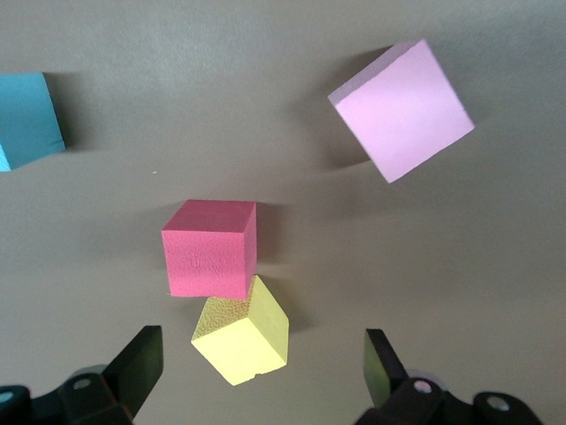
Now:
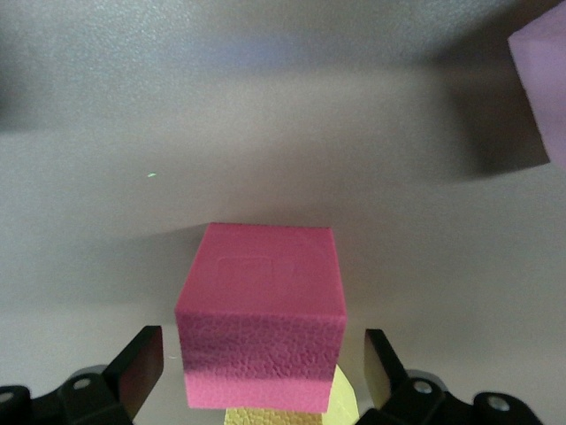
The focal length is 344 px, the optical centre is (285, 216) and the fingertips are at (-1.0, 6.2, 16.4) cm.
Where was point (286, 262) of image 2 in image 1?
[223, 215]
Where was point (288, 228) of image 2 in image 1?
[230, 201]
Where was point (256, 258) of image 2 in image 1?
[210, 213]
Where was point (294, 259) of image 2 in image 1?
[228, 214]
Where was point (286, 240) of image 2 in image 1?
[227, 206]
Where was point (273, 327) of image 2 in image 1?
[210, 239]
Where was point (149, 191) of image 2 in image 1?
[153, 182]
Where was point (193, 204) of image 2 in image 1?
[177, 189]
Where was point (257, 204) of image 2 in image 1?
[213, 188]
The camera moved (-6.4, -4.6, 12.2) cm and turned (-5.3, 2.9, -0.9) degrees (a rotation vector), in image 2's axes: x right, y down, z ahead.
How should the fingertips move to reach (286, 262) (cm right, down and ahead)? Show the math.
Same point in image 1: (223, 215)
Lens distortion: small
Corrected for the turn = (223, 215) rotated by (5.3, -2.9, 0.9) degrees = (205, 182)
Shift in x = 205 - 286 = -81 px
Pixels from centre = 205 - 285 = -80 px
Depth = (focal length · move right - pixels from centre · move ahead) / shift = (344 · (-6.4) - (-80) · 12.2) / (-81) = (-2201.6 - (-976)) / (-81) = -1225.6 / (-81) = 15.1 cm
Right of the camera = (x - centre x) · depth / focal length = (286 - 285) · 15.1 / 344 = 0.0 cm
Down from the camera = (y - centre y) · depth / focal length = (262 - 216) · 15.1 / 344 = 2.0 cm
From the fingertips = (right, down, depth) - fingertips = (0.0, 2.0, 15.1) - (-1.0, 6.2, 16.4) = (1.0, -4.2, -1.3) cm
Between the fingers? no
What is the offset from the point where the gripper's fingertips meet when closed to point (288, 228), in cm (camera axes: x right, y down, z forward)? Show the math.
Same point in image 1: (230, 201)
Lens distortion: small
Corrected for the turn = (230, 201) rotated by (5.3, -2.9, 0.9) degrees = (212, 168)
Shift in x = 212 - 288 = -76 px
Pixels from centre = 212 - 285 = -73 px
Depth = (focal length · move right - pixels from centre · move ahead) / shift = (344 · (-6.4) - (-73) · 12.2) / (-76) = (-2201.6 - (-890.6)) / (-76) = -1311 / (-76) = 17.2 cm
Right of the camera = (x - centre x) · depth / focal length = (288 - 285) · 17.2 / 344 = 0.1 cm
Down from the camera = (y - centre y) · depth / focal length = (228 - 216) · 17.2 / 344 = 0.6 cm
From the fingertips = (right, down, depth) - fingertips = (0.1, 0.6, 17.2) - (-1.0, 6.2, 16.4) = (1.1, -5.6, 0.8) cm
Between the fingers? no
